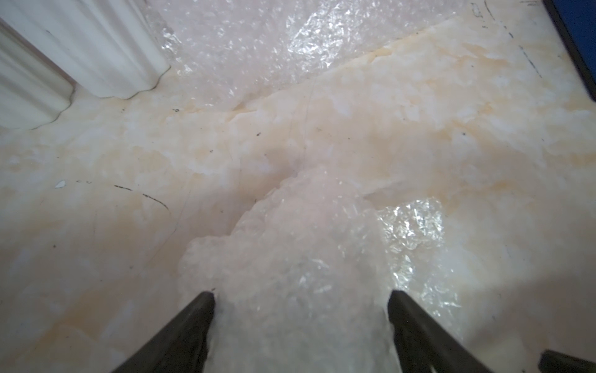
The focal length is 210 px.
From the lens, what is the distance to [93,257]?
14.4 centimetres

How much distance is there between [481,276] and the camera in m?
0.148

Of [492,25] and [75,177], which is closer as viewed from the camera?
[75,177]

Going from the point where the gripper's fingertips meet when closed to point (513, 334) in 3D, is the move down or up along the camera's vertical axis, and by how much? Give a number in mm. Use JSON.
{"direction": "down", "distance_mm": 42}

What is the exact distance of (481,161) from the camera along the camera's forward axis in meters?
0.177

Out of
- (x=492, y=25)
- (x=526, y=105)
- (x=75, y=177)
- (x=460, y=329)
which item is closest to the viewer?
(x=460, y=329)

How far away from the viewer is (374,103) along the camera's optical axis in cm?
19.2

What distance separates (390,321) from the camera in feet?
0.308

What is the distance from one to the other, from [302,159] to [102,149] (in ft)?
0.533

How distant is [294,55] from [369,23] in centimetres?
7.4

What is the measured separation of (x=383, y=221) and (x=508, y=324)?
0.328ft

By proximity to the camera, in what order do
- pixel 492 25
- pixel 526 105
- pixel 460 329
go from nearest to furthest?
pixel 460 329, pixel 526 105, pixel 492 25

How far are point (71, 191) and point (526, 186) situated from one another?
1.178 feet

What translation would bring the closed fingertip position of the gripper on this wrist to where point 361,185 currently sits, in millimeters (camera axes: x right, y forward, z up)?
(49, 71, 50)

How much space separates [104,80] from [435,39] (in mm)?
311

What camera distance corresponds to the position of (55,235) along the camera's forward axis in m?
0.147

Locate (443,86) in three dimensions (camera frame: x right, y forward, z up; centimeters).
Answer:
(13.8, 20.1, 8.9)

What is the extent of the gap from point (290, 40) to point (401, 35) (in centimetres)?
12.0

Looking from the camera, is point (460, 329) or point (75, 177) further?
point (75, 177)

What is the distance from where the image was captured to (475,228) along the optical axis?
0.520 ft

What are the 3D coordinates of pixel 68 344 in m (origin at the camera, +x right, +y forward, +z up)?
(-0.143, 0.128, -0.092)

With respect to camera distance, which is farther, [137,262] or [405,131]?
[405,131]

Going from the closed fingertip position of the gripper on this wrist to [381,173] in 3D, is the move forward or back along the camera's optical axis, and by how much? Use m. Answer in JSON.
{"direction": "forward", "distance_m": 0.075}

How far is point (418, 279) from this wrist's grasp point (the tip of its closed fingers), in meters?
0.097

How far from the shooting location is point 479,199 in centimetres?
16.6

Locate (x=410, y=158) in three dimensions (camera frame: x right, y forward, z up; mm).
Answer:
(93, 175, 21)

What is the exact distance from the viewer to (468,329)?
13.7cm
